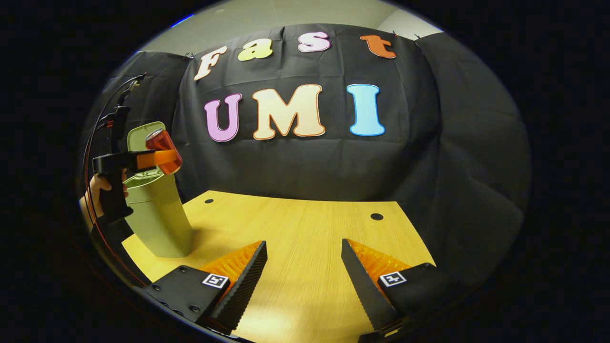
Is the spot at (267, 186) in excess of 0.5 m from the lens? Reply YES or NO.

YES

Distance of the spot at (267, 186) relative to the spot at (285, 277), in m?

0.591 m

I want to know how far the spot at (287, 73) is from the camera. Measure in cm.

59.9 cm

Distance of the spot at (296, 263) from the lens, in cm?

37.9 cm

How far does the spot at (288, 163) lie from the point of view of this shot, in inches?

30.1 in

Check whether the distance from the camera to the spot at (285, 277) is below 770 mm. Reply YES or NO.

YES

